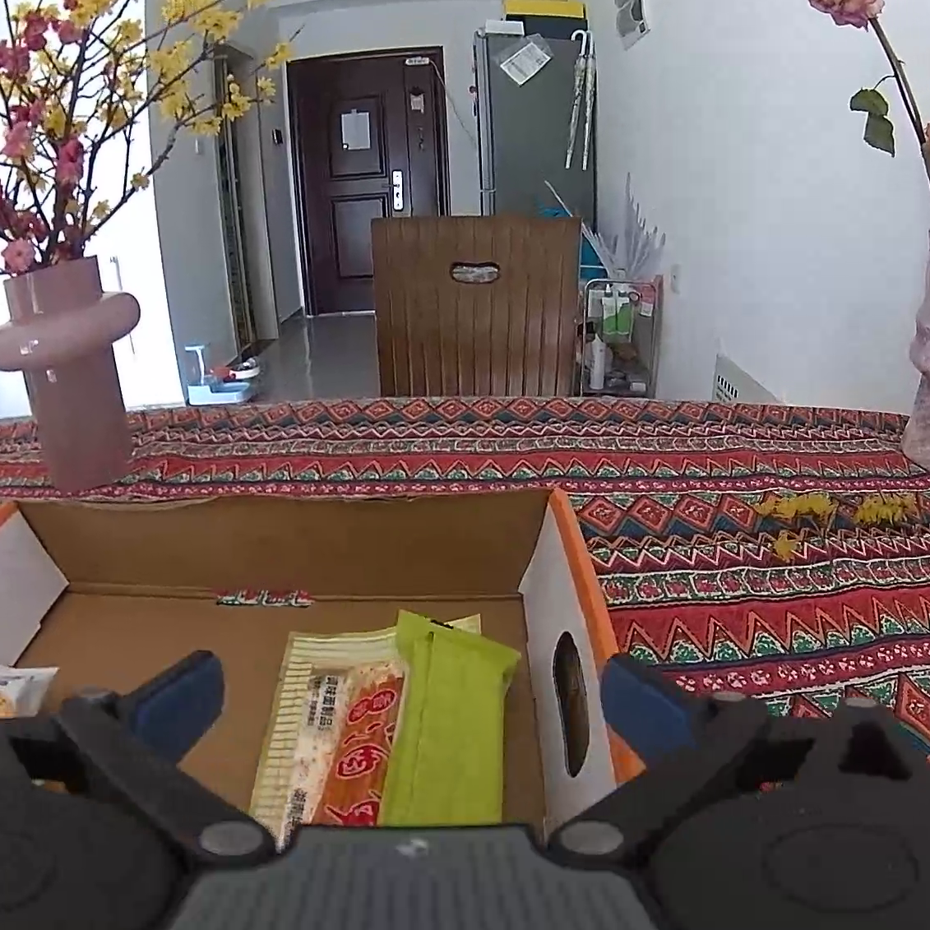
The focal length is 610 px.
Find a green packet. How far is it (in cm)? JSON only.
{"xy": [446, 761], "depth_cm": 19.3}
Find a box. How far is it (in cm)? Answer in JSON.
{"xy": [145, 572], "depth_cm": 34.2}
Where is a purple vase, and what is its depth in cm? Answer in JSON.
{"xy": [63, 327], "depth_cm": 42.1}
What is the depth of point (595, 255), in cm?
204.4
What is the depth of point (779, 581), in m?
0.330
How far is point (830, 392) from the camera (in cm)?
88.3
